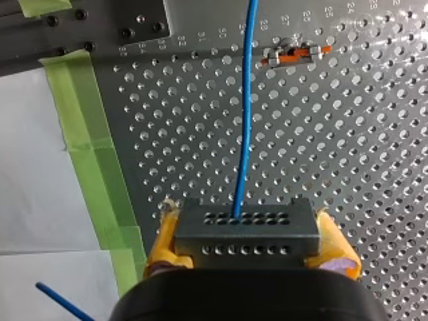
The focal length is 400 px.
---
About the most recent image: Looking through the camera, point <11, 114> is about 443 millimeters away.
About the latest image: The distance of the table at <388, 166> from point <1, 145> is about 411 millimeters.
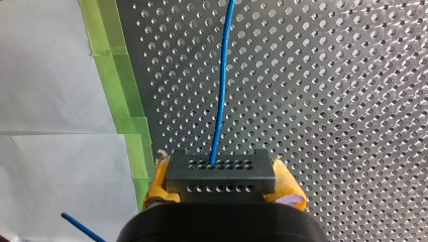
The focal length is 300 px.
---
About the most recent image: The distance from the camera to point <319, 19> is 372 millimeters.
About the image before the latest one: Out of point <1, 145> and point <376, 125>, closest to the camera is point <376, 125>.
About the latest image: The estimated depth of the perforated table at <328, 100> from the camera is 412 millimeters.
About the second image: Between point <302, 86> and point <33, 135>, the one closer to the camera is point <302, 86>.
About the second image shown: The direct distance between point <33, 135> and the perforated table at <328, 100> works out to 453 millimeters.
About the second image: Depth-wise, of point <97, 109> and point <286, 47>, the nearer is point <286, 47>.
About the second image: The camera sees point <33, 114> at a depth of 475 millimeters.
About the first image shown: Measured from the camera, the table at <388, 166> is 400 millimeters away.
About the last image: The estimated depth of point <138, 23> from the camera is 398 millimeters.
